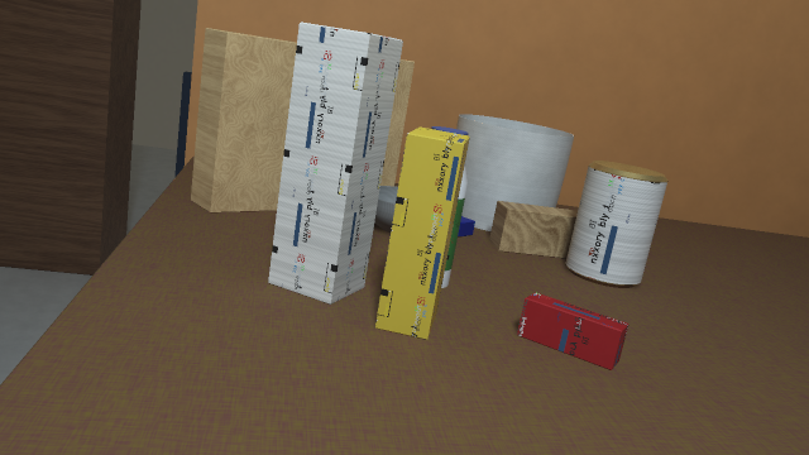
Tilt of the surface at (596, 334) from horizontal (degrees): 90 degrees
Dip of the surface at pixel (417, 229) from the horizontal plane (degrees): 90 degrees
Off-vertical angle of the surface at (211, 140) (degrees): 1 degree
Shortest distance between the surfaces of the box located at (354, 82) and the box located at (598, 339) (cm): 12.3cm
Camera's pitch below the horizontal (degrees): 14 degrees
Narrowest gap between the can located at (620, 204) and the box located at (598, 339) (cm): 16.8cm
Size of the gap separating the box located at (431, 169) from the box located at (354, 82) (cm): 2.9cm
